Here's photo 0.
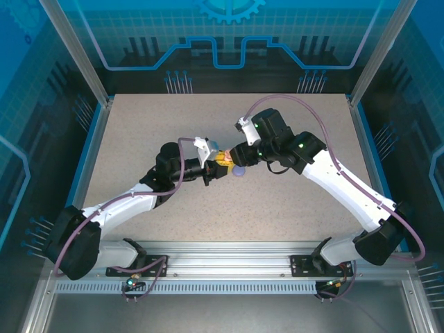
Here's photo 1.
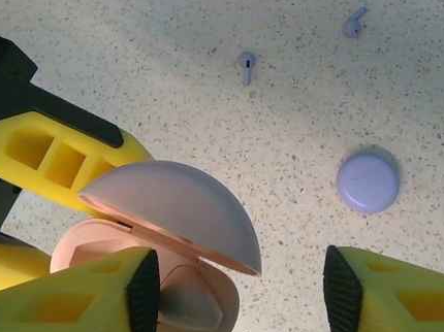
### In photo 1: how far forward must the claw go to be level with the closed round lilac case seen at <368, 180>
About 20 cm

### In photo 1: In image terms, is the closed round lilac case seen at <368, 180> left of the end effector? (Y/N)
N

